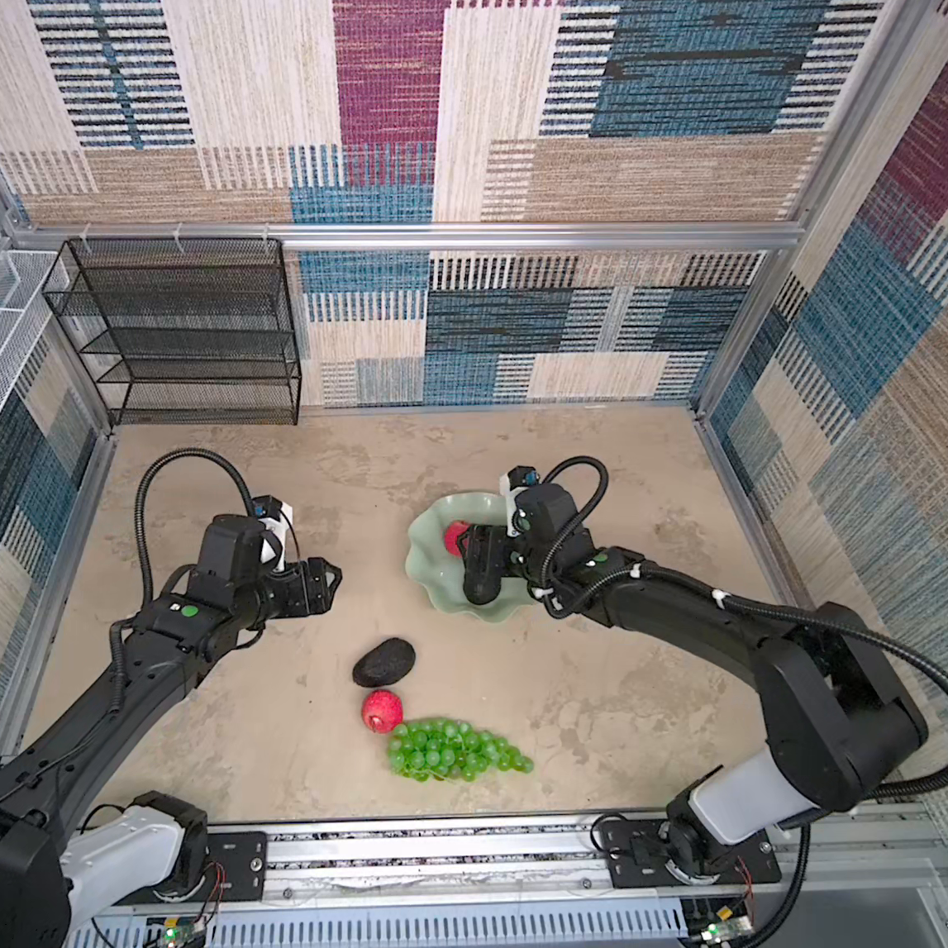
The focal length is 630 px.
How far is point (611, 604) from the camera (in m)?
0.64
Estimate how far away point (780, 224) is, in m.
0.98
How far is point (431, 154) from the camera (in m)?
0.89
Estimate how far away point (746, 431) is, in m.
1.15
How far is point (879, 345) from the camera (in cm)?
83.0
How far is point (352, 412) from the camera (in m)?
1.27
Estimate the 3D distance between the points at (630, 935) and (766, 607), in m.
0.45
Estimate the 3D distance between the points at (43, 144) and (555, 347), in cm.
88.1
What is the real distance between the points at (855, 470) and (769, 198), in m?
0.42
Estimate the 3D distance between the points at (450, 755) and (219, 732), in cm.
31.6
